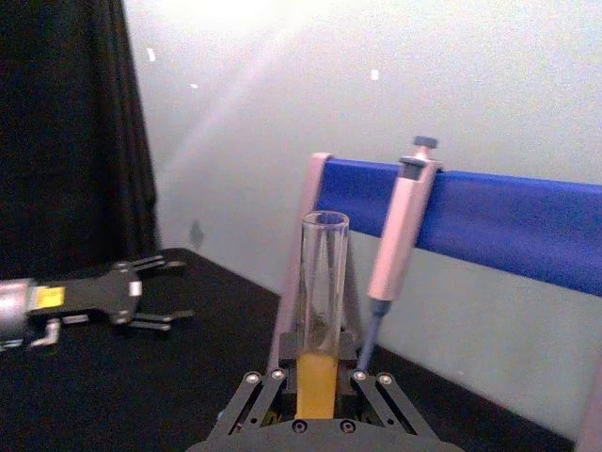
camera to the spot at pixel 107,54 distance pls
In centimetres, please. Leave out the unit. 89.9
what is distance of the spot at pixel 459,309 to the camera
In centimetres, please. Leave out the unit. 43.2
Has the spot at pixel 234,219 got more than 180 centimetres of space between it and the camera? No
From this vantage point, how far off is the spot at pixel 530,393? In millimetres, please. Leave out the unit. 392
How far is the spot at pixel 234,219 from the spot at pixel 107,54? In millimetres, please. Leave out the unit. 549
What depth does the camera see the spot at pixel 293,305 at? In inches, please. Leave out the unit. 16.2
